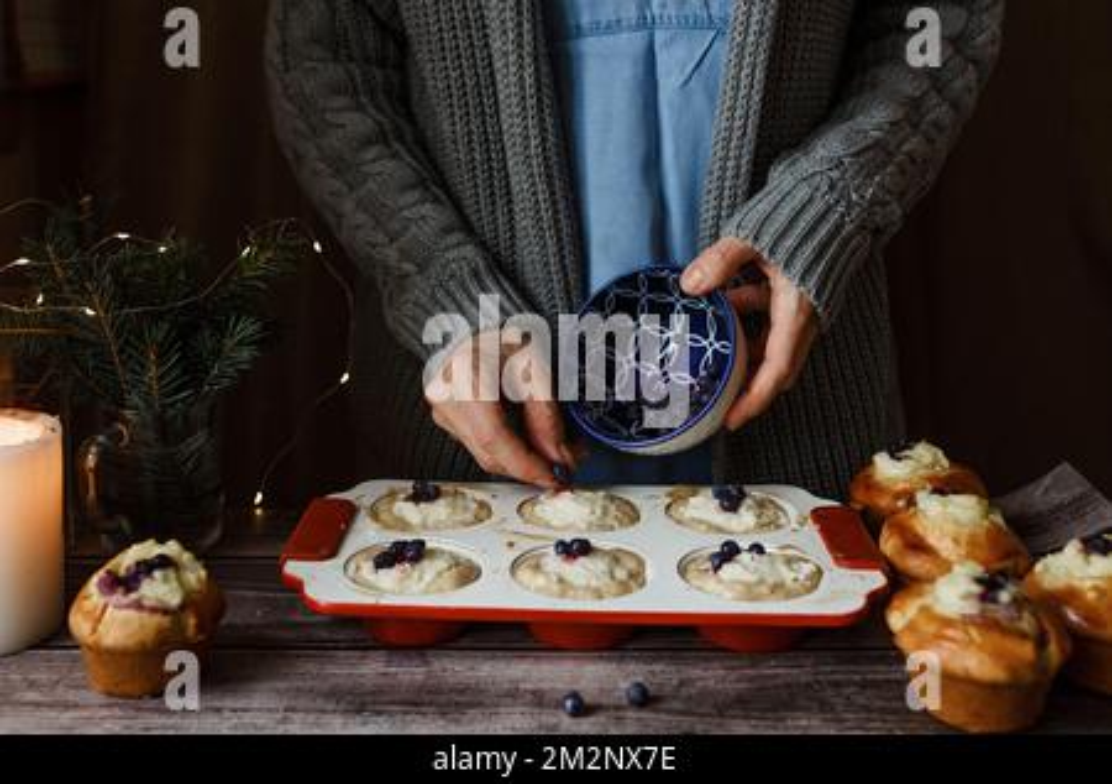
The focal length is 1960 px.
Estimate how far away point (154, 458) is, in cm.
108.9
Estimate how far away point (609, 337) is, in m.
1.12
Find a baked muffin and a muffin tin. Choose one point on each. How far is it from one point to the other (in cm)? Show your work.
Baked muffin: at (982, 646), depth ≈ 92.9 cm
Muffin tin: at (604, 614), depth ≈ 98.1 cm
Gap in the image plane ≈ 17.8 cm
Depth gap = 98.1 - 92.9 = 5.2 cm
Total distance = √(gap in the image plane² + depth gap²) = √(17.8² + 5.2²) = 18.5 cm
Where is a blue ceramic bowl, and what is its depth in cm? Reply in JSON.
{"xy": [658, 364], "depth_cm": 110.1}
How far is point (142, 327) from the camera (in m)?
1.06
